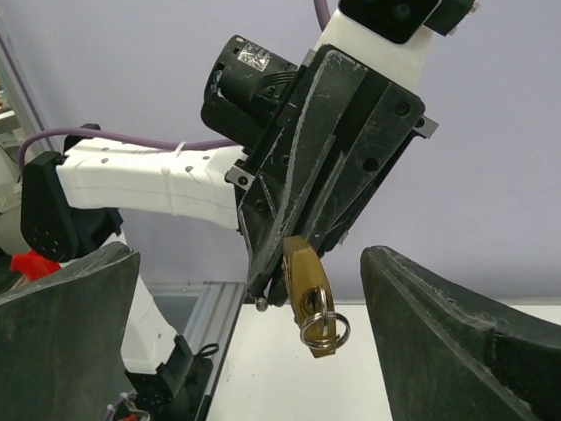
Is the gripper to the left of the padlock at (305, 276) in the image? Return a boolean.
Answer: True
